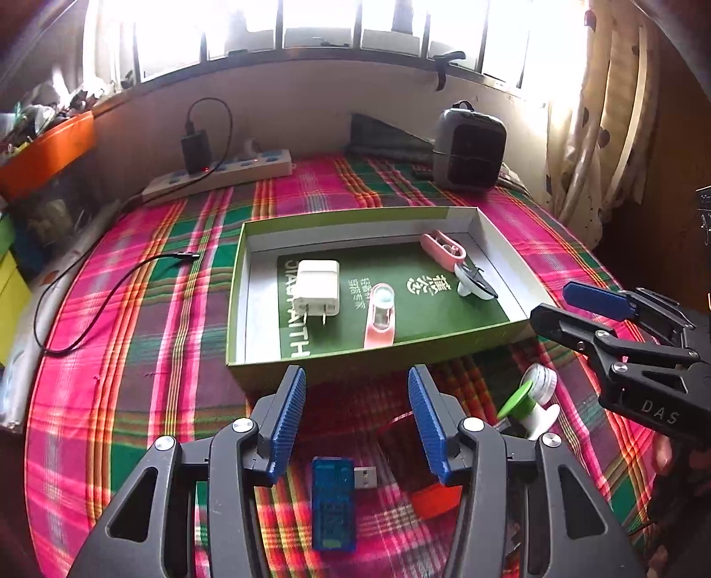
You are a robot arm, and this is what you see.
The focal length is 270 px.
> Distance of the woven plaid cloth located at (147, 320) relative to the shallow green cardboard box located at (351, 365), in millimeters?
187 millimetres.
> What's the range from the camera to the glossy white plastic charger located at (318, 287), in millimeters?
197 millimetres.
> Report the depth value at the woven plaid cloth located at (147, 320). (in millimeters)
192 millimetres.
